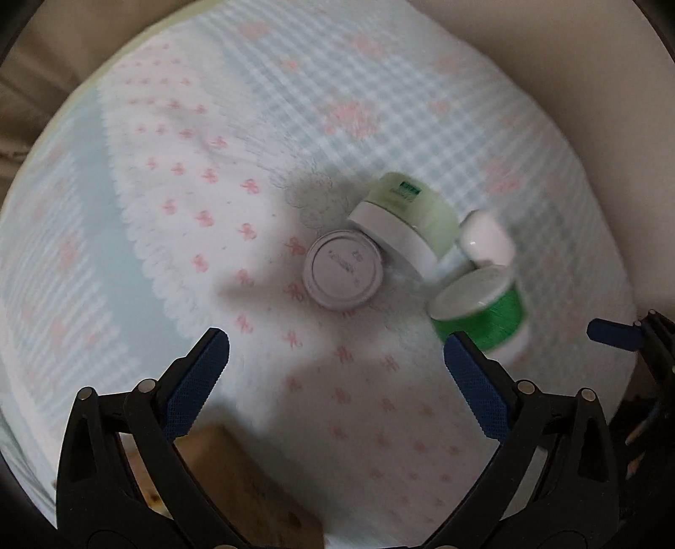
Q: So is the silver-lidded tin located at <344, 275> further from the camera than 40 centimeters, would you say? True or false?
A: false
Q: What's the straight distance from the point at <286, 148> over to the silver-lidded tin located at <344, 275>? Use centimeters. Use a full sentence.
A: Taking depth into account, the point at <286, 148> and the silver-lidded tin located at <344, 275> are 11 centimeters apart.
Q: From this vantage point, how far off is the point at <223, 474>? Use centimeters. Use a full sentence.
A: The range from the camera to the point at <223, 474> is 14 centimeters.
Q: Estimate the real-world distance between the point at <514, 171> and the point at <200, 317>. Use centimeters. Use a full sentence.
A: The distance separating the point at <514, 171> and the point at <200, 317> is roughly 30 centimeters.
